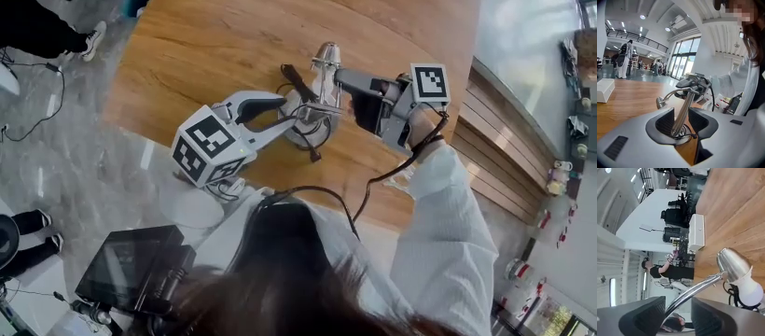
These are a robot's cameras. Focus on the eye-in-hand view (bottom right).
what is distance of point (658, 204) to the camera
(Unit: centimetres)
Looking through the camera, point (658, 204) is about 374.5 centimetres away.

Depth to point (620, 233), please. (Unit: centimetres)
Point (620, 233) is at a depth of 313.2 centimetres.

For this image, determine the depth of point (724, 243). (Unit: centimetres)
Along the camera's viewing axis, point (724, 243) is 32.9 centimetres out.

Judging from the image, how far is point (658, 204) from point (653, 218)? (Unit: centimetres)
Point (658, 204) and point (653, 218) are 91.5 centimetres apart.

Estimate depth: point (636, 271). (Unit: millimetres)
From where the picture was taken, point (636, 271) is about 4136 millimetres away.

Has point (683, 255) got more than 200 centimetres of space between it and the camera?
no

